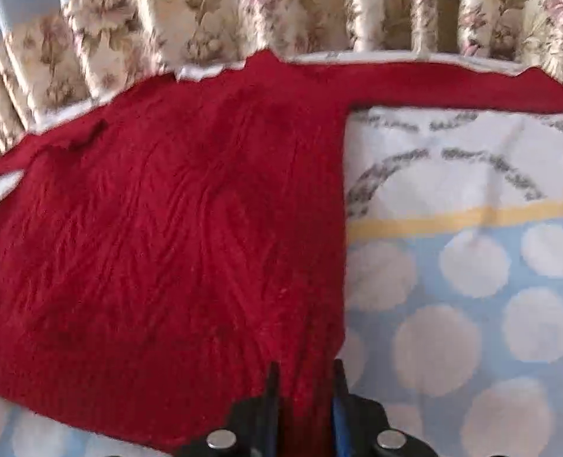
dist the surface at (x=456, y=379) to the surface at (x=489, y=292), in cm? Reply in plain English.
Answer:
Measured point to point, the surface at (x=456, y=379) and the surface at (x=489, y=292) are 5.8cm apart.
How far away does the surface at (x=256, y=369) sit from the point where this was shot, in cm? Reply in plain English.
Answer:
The surface at (x=256, y=369) sits 15.5cm from the camera.
Distance of the surface at (x=270, y=452) from the lens, in cm? Reply in plain English.
Answer:
Along the camera's viewing axis, the surface at (x=270, y=452) is 7.0cm out.
Please report the distance between the lens and the surface at (x=489, y=292). Give it in cm. Reply in plain English.
Answer:
The camera is separated from the surface at (x=489, y=292) by 17.3cm.
What distance is the surface at (x=456, y=379) from the camera at, in cm? Reply in plain English.
Answer:
The distance from the camera to the surface at (x=456, y=379) is 14.2cm.
Is the separation between the surface at (x=262, y=346) and the camera under 20cm?
Answer:
yes
